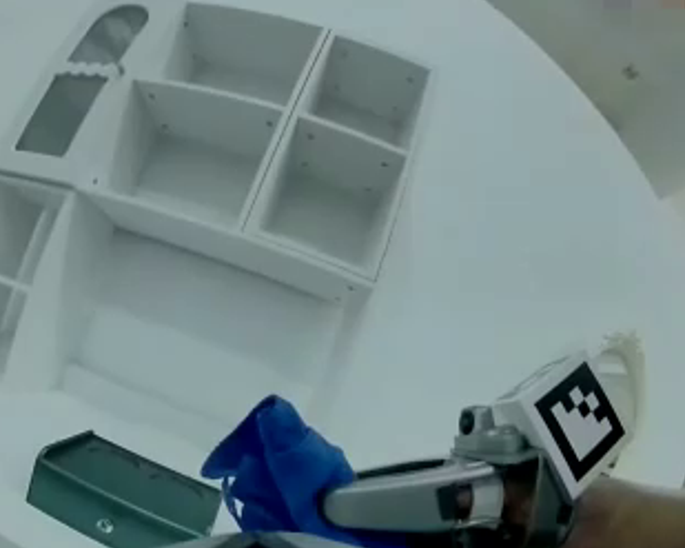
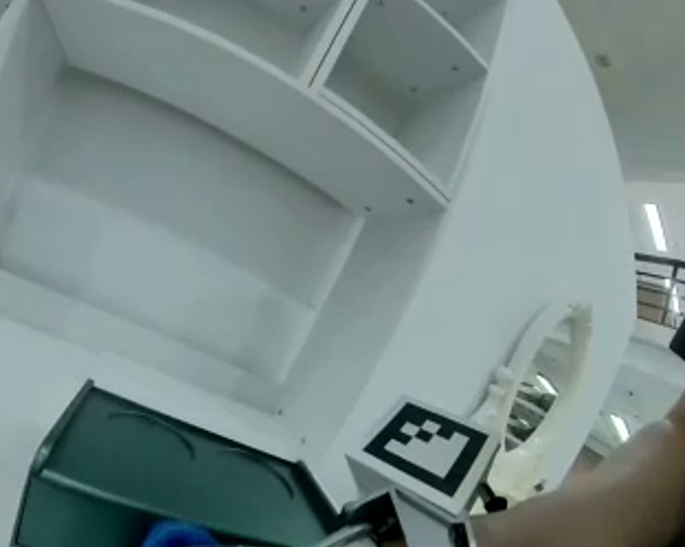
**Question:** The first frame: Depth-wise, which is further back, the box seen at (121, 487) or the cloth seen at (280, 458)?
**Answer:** The box

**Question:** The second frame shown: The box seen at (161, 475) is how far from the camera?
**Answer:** 0.172 m

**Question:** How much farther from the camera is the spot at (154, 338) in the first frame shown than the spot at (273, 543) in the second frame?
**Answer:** 0.631 m

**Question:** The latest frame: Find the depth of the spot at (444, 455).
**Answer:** 0.158 m

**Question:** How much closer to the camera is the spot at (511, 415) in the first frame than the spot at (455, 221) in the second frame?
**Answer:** 0.434 m

